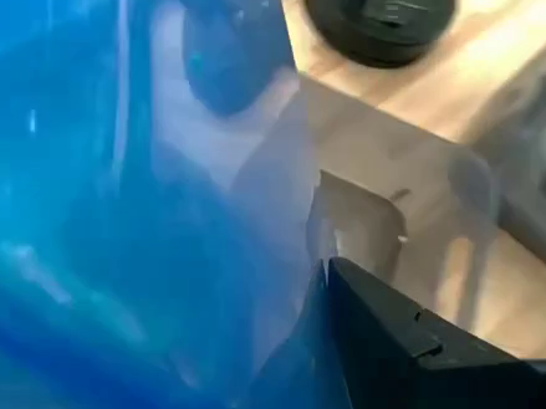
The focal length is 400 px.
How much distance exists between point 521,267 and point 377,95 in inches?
6.80

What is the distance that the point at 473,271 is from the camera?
0.968 feet

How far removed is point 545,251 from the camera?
309 mm

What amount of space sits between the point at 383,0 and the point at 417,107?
86mm

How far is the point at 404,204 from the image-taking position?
0.298m

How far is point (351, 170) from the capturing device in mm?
296

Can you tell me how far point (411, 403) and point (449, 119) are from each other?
312mm

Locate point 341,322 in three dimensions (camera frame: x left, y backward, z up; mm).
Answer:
(-15, -90, -27)

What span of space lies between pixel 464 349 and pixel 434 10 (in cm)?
32.3

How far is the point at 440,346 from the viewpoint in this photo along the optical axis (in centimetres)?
6.1

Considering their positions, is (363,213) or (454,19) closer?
(363,213)

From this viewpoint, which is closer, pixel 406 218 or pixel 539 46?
pixel 406 218

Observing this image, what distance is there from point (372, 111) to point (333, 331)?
0.827ft

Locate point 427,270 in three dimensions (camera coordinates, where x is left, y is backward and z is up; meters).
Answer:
(-0.111, -0.288, -0.047)

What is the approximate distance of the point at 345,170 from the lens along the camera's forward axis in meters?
0.295

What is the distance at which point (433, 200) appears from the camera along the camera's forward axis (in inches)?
11.99

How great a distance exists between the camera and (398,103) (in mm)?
324

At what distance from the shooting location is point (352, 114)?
311 millimetres

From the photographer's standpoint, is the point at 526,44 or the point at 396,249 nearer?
the point at 396,249

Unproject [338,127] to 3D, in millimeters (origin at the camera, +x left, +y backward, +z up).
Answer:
(-50, -305, 58)

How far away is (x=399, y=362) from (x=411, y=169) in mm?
264
